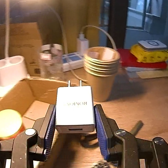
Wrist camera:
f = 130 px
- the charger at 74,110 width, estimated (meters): 0.03
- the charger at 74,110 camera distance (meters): 0.11
